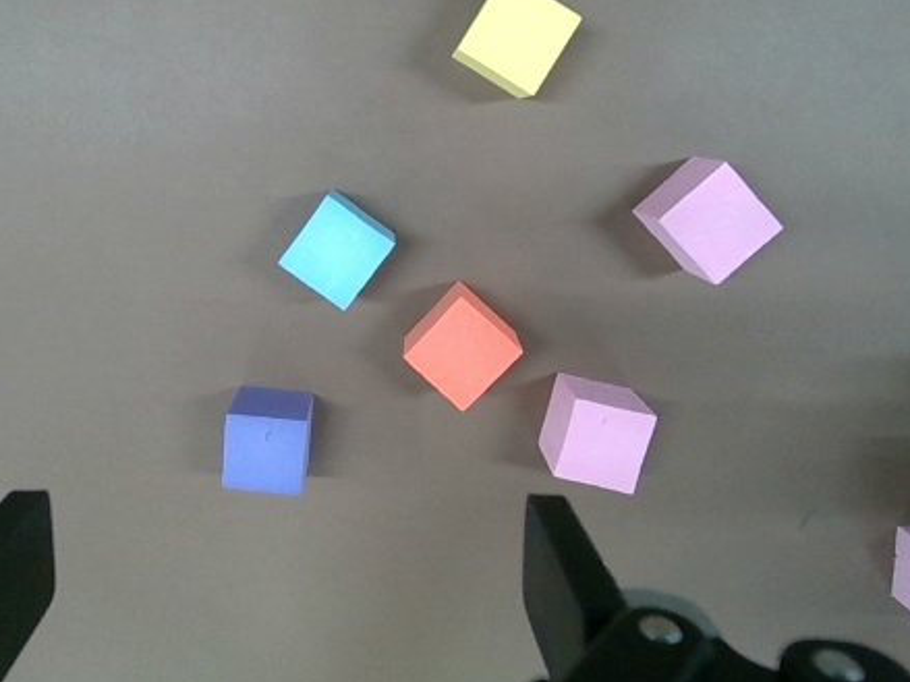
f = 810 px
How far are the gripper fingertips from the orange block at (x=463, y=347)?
around 16.5 inches
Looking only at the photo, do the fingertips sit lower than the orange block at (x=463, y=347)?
yes
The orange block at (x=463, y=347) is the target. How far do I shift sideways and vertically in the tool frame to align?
right by 3.9 inches / down by 2.0 inches
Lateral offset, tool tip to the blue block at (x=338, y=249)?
right by 0.4 inches
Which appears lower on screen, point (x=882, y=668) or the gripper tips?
point (x=882, y=668)
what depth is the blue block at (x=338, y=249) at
around 22.4 inches
